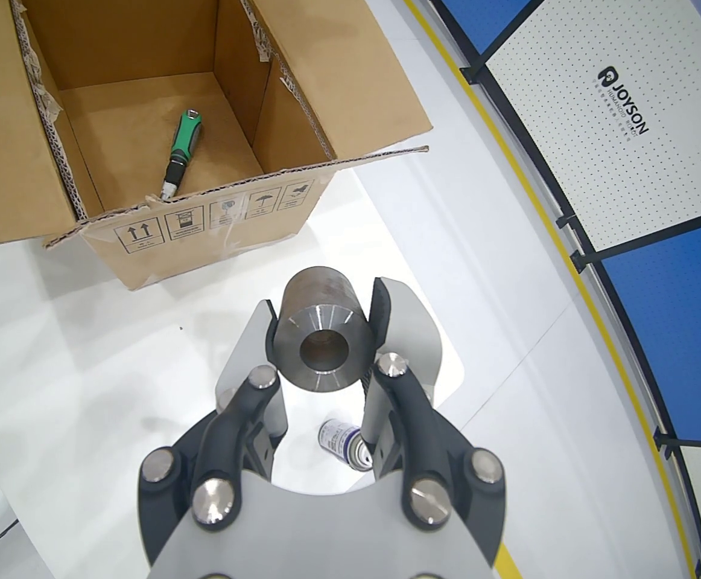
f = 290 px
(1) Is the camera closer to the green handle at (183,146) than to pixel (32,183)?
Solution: No
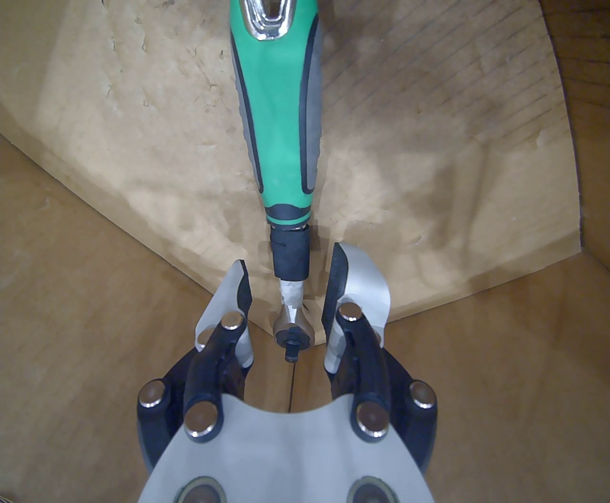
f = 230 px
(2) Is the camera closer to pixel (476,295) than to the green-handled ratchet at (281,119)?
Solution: No
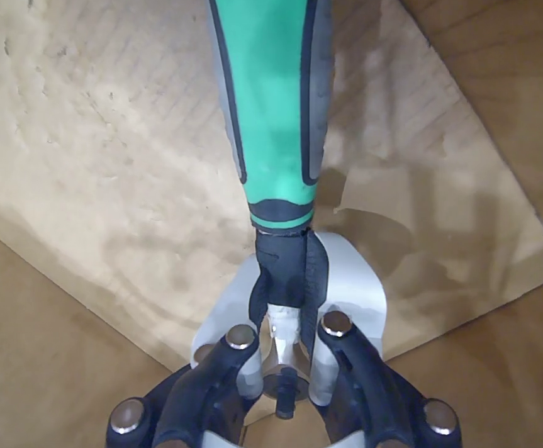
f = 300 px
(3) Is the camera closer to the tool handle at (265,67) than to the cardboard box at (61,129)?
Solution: Yes
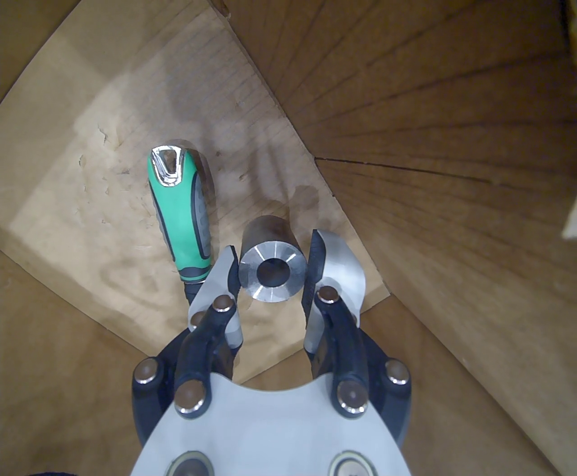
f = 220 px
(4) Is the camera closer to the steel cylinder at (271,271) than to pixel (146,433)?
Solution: No
